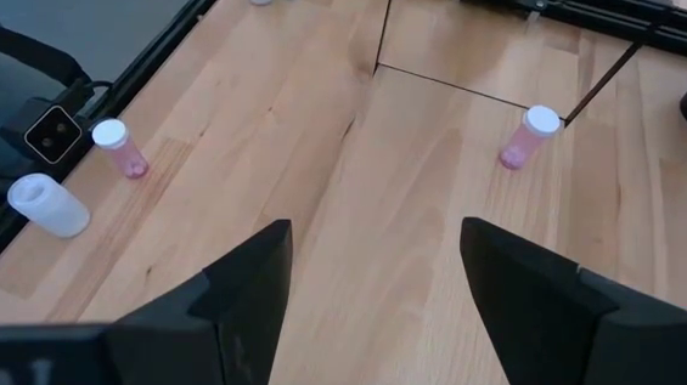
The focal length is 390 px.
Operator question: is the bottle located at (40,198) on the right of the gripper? no
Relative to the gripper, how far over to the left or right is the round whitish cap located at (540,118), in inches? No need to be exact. For the round whitish cap located at (540,118): 6 inches to the right.
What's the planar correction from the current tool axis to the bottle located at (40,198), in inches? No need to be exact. To line the gripper up with the bottle located at (40,198) in its own frame, it should move 10 inches to the left and 3 inches down.
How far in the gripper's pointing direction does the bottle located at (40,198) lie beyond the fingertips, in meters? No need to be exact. 0.17 meters.
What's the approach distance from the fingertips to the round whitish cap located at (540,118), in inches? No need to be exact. About 8 inches.
